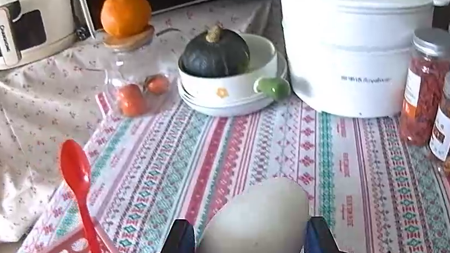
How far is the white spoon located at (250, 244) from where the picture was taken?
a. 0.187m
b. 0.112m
b.

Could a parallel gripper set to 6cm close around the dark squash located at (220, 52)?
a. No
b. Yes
a.

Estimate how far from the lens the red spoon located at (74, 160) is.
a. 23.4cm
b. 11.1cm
a.

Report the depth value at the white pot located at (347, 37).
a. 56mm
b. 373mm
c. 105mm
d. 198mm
b.

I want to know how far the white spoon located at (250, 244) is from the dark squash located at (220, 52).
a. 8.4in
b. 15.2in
b.

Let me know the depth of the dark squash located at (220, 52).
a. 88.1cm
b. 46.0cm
b.

